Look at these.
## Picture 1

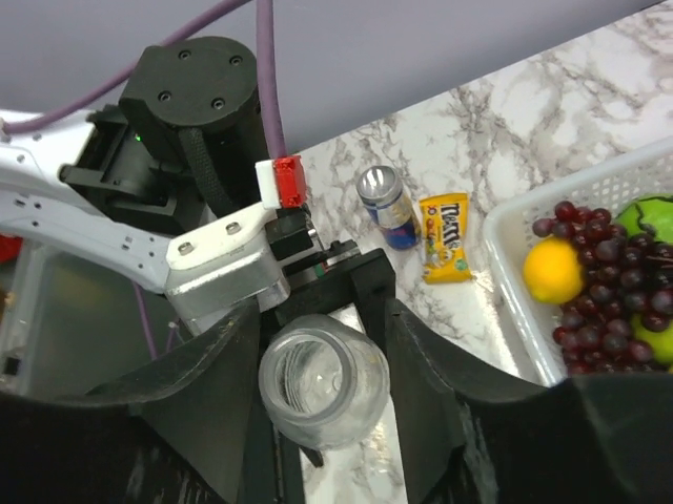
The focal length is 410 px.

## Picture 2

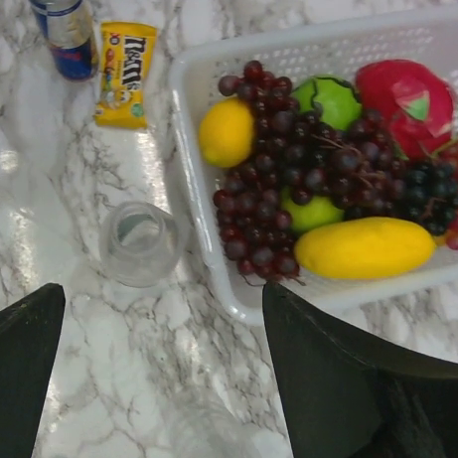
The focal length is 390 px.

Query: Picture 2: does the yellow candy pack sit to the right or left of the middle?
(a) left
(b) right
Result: a
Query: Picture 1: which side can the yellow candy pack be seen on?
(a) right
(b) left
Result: a
